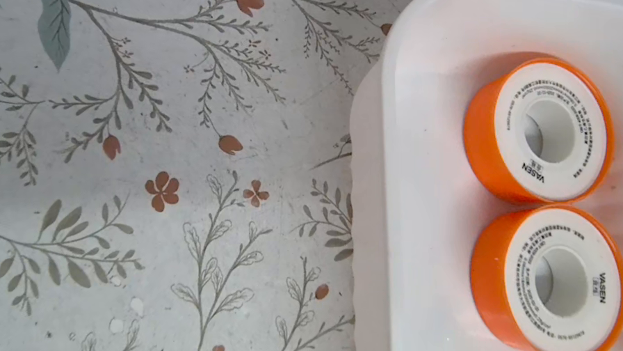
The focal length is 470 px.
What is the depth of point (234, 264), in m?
0.225
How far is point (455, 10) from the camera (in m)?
0.209
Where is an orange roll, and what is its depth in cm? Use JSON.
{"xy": [538, 135], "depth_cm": 24.7}
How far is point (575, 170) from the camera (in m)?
0.236
